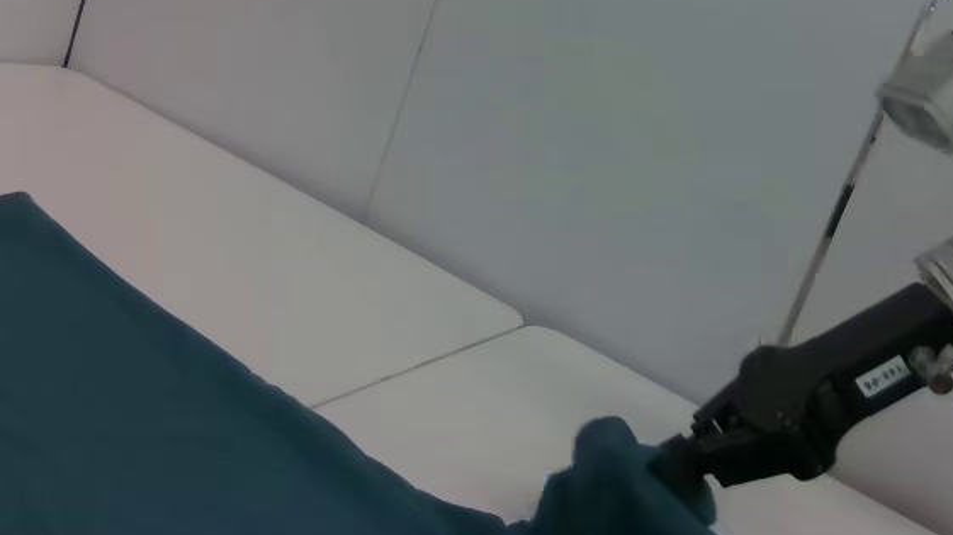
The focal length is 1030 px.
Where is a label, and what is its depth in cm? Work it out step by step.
Position in the image: (889, 374)
Edge pixels: (860, 390), (904, 365)
Size in pixels = √((904 - 860)² + (390 - 365)²) = 51 px
Real size ≈ 2.4 cm
Depth = focal length × real size / size in pixels = 1030 × 2.4 / 51 = 48.5 cm
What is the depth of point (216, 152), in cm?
100.5
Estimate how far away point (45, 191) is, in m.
0.77
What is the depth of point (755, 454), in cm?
49.2
